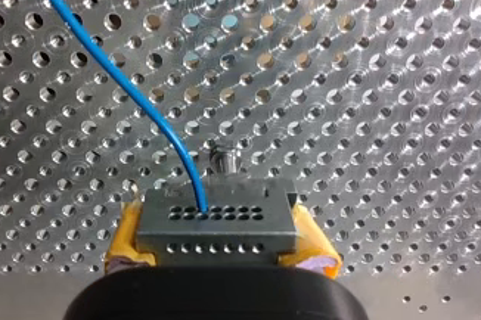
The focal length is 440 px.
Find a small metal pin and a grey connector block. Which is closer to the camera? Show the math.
Small metal pin: at (225, 161), depth ≈ 26.5 cm
Grey connector block: at (217, 220), depth ≈ 11.6 cm
Depths: 11.6 < 26.5
Closer: grey connector block
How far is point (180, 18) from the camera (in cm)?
22.9
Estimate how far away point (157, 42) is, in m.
0.235
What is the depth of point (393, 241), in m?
0.304
